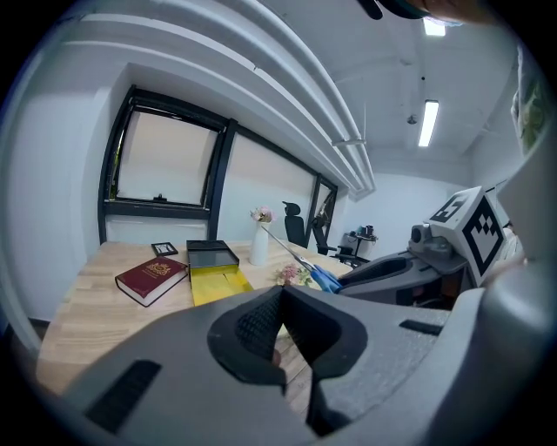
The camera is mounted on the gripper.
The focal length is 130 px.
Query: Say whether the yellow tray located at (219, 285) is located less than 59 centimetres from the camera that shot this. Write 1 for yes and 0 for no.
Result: 1
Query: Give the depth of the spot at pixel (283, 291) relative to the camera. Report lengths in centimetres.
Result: The depth is 10.0 centimetres.
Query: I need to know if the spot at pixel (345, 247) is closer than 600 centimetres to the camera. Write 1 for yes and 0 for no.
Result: 1
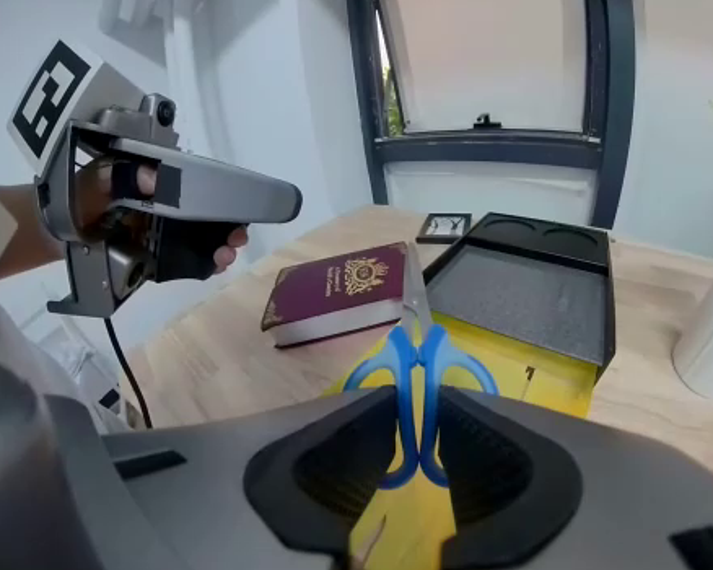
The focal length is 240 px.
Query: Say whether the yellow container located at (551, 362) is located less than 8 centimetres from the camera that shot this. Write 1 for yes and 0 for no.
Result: 0
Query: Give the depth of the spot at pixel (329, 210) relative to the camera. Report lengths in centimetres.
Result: The depth is 93.3 centimetres.
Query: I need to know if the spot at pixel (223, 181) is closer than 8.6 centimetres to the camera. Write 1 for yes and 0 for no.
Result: 0
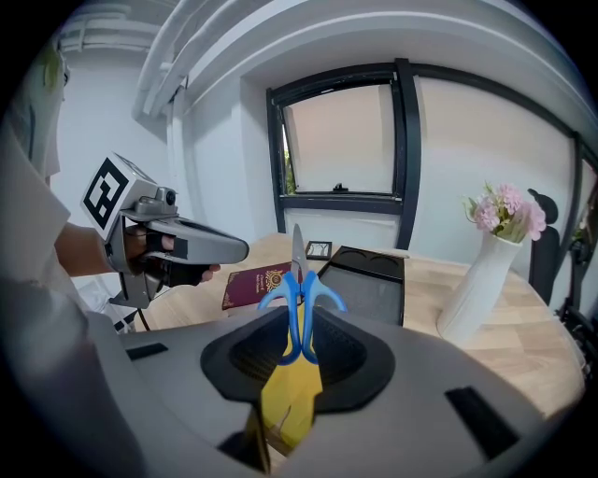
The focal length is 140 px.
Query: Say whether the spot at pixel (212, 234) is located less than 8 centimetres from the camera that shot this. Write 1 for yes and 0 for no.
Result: 0
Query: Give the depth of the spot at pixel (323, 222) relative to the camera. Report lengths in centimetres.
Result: The depth is 103.7 centimetres.
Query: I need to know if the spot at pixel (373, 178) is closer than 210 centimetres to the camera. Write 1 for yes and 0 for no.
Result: 1
